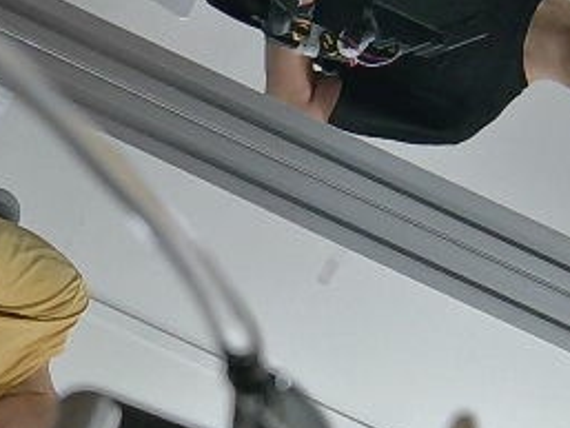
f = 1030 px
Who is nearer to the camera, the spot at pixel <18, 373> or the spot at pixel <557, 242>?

Going with the spot at pixel <557, 242>.

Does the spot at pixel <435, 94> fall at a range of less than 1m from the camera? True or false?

false

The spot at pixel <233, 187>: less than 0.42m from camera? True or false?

false

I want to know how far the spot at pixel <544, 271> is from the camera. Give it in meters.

It's about 0.626m away.

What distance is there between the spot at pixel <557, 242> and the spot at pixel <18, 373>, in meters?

Roughly 1.182m in a straight line.

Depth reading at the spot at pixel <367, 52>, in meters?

Looks like 1.337m.

